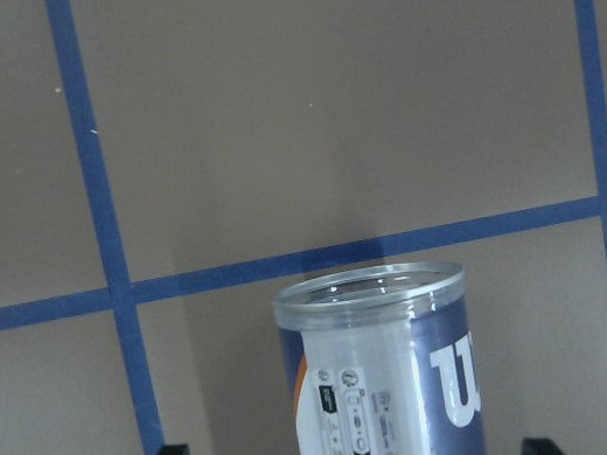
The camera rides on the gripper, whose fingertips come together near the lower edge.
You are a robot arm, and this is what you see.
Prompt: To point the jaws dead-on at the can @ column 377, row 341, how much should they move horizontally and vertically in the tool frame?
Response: 0.4 inches right; 1.1 inches up.

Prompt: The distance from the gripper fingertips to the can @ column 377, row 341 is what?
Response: 1.5 inches.

